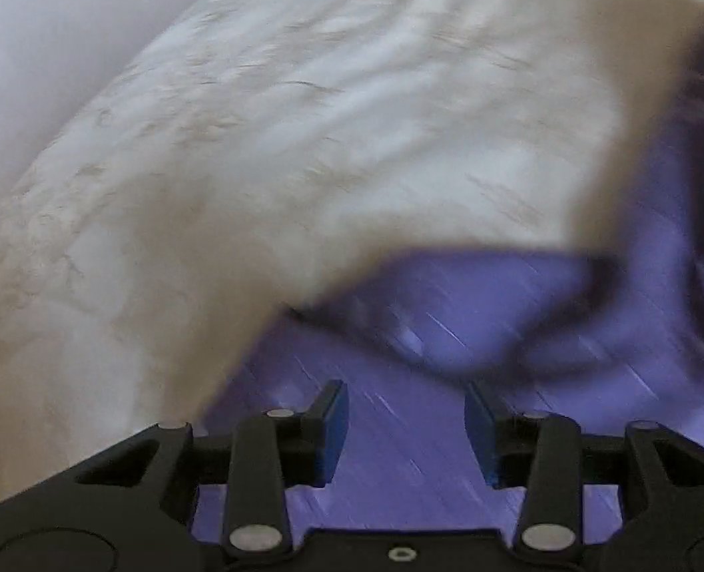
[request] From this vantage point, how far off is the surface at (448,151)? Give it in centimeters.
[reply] 28.5 cm
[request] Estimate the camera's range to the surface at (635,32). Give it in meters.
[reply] 0.276 m
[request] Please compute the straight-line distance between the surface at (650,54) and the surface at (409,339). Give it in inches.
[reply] 9.8 in
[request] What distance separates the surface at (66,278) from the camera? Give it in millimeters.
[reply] 383 mm
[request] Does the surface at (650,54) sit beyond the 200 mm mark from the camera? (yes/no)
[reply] Yes
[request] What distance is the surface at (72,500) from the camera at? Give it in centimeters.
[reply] 6.1 cm
